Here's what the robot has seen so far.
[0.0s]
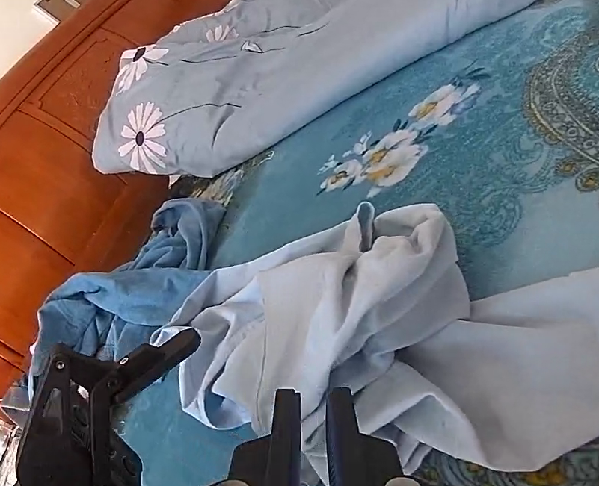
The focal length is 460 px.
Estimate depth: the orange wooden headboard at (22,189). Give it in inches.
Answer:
39.3 inches
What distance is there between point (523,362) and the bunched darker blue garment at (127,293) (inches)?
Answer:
22.0 inches
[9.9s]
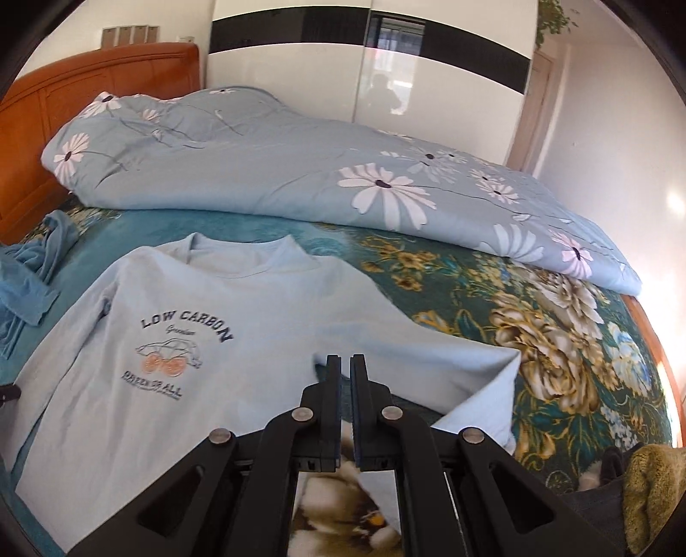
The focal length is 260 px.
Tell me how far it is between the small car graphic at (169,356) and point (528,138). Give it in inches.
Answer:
151.4 inches
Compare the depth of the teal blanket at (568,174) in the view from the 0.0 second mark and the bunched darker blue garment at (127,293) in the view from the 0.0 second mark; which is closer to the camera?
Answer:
the teal blanket
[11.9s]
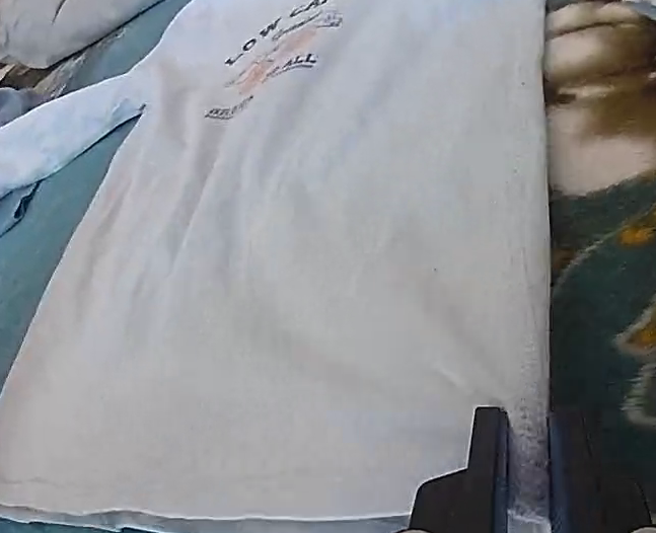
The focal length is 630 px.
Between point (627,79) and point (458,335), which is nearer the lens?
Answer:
point (458,335)
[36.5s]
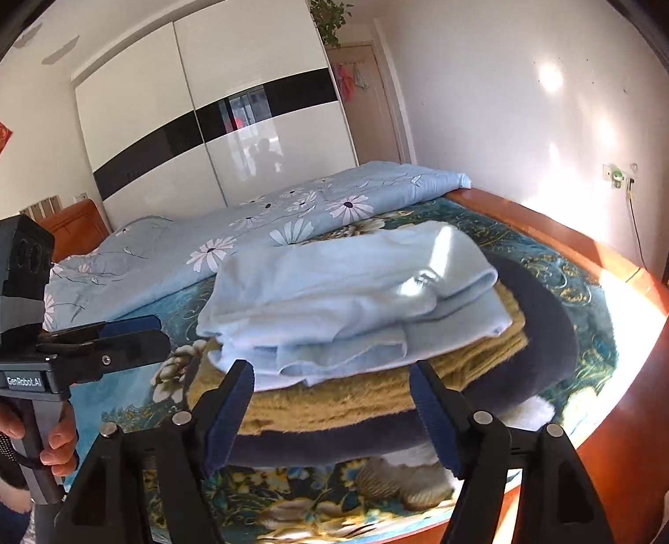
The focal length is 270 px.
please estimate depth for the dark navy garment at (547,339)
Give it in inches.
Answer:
6.8 inches
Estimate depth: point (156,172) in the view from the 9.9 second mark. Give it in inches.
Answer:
19.3 inches
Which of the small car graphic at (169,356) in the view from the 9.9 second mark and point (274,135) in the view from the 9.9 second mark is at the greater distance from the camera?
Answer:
point (274,135) in the view from the 9.9 second mark
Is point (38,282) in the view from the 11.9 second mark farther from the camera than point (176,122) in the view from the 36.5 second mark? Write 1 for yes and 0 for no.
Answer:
0
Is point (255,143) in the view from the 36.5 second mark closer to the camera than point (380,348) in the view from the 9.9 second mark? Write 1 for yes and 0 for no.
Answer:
0
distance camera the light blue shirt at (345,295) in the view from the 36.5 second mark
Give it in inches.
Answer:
7.1 inches
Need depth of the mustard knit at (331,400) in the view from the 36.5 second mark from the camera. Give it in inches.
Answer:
6.6 inches
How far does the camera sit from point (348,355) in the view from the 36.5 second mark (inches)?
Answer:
6.3 inches
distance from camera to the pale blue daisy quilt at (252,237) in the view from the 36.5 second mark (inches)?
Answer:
31.7 inches
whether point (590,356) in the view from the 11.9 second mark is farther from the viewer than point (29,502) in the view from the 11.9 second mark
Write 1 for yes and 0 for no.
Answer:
0
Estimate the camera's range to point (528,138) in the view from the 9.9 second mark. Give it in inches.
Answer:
88.8 inches
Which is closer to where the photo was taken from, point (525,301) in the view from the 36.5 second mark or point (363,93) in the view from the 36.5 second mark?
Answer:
point (525,301) in the view from the 36.5 second mark
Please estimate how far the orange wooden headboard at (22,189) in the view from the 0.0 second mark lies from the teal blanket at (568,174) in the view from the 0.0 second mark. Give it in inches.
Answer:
44.9 inches
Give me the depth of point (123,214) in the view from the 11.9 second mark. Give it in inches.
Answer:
14.7 inches
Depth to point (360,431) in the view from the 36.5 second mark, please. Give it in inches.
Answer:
7.4 inches
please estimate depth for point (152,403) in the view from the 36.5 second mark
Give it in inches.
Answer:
13.6 inches
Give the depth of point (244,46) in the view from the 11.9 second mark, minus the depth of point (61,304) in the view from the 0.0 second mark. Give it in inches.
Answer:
-9.6 inches
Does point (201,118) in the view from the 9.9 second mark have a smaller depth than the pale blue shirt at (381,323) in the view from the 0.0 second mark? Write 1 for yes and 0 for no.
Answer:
0
